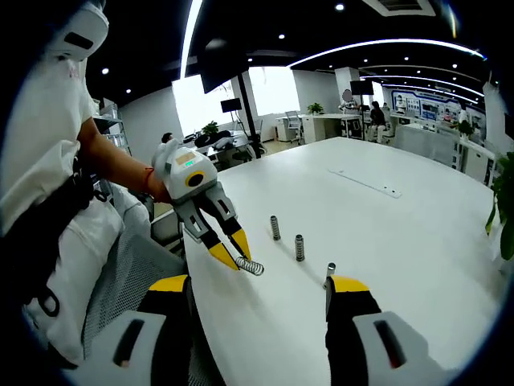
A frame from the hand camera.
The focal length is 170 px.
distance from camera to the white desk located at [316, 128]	3.600 m
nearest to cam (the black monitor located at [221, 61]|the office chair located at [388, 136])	the black monitor
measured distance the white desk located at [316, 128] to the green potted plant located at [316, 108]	0.793 m
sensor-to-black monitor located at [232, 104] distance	3.936 m
